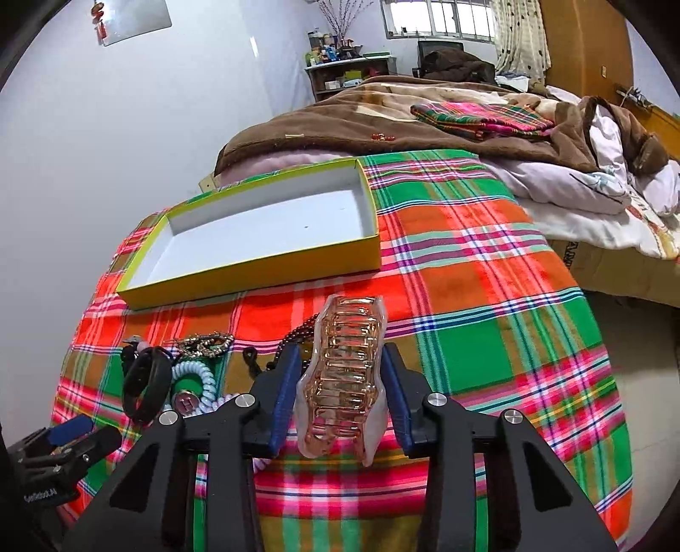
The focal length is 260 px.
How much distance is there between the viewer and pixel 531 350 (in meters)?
0.130

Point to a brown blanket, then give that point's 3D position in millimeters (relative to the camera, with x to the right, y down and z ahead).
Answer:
[383, 123], at (111, -396, 548)

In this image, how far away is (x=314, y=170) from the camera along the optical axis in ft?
0.938

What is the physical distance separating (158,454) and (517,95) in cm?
142.2

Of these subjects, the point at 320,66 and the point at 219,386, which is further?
the point at 320,66

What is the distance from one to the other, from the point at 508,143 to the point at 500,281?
449 millimetres

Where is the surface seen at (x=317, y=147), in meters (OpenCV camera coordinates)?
(-0.040, -0.265, 0.456)

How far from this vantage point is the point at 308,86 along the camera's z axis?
1788 millimetres

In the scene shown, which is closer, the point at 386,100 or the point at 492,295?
the point at 492,295

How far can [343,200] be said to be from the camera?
10.93 inches

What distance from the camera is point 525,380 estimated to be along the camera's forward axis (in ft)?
0.395

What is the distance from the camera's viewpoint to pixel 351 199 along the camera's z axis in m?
0.274

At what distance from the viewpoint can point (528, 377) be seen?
121mm

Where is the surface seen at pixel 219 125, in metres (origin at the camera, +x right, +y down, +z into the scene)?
(-0.625, -0.844, 1.087)

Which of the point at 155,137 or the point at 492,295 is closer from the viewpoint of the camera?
the point at 492,295

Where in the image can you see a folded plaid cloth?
(480,115)

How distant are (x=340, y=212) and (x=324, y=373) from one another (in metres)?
0.191

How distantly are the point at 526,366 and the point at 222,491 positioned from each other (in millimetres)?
166

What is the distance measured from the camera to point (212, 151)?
3.599ft
